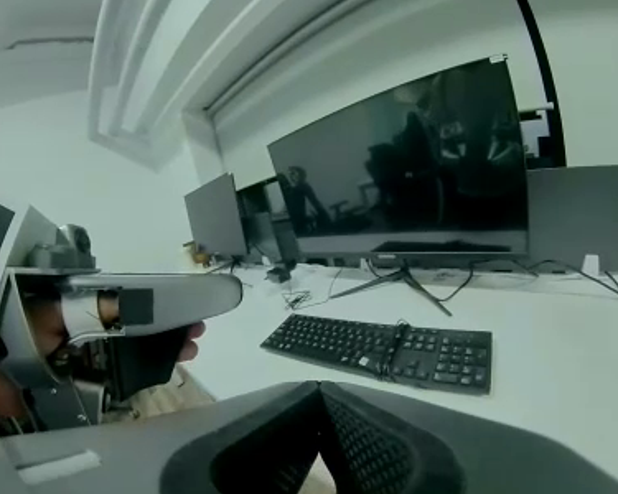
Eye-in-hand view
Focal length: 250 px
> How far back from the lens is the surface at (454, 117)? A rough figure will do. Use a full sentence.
Looking through the camera, the surface at (454, 117) is about 38 centimeters away.
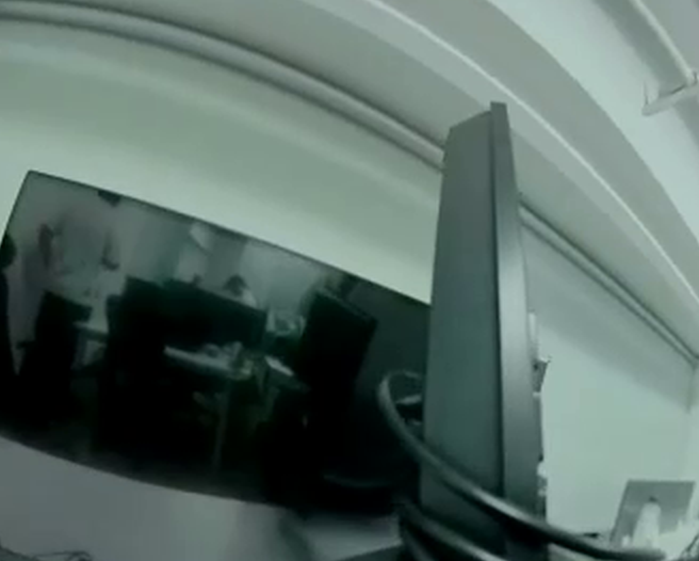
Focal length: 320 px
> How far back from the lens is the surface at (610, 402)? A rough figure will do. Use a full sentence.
Looking through the camera, the surface at (610, 402) is about 94 centimeters away.
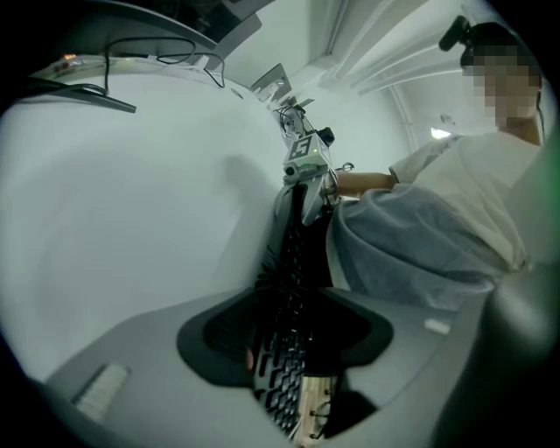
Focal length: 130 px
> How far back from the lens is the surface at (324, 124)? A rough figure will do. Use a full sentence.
Looking through the camera, the surface at (324, 124) is about 211 centimeters away.
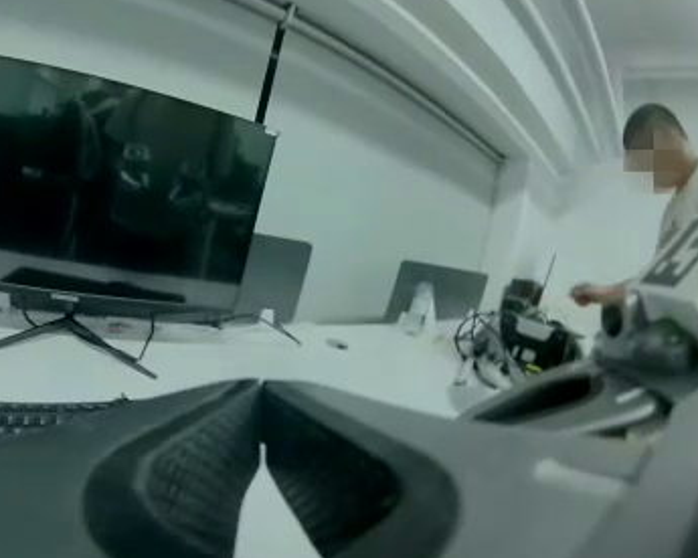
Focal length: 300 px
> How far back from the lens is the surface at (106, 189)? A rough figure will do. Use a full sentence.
Looking through the camera, the surface at (106, 189) is about 34 centimeters away.
